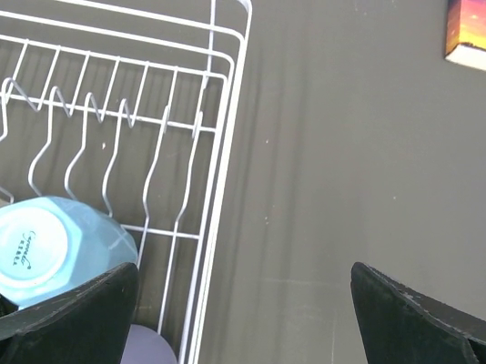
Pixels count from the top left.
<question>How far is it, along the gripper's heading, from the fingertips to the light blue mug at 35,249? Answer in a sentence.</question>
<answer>The light blue mug at 35,249 lies ahead of the gripper tips, along the gripper axis, by 4.1 centimetres.</answer>
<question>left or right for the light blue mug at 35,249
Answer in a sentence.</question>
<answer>With the gripper as reference, the light blue mug at 35,249 sits to the left.</answer>
